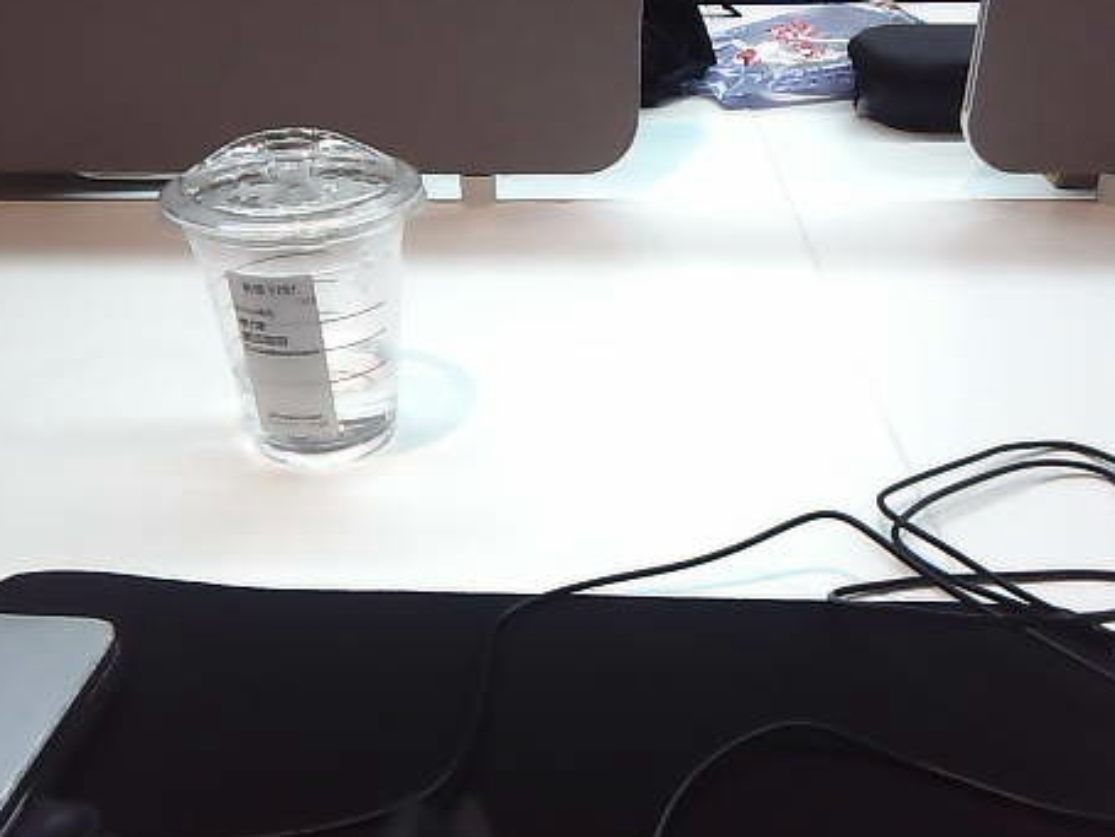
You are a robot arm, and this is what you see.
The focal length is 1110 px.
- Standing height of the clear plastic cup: 116 millimeters
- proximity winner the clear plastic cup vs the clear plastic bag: the clear plastic cup
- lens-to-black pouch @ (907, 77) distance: 873 millimeters
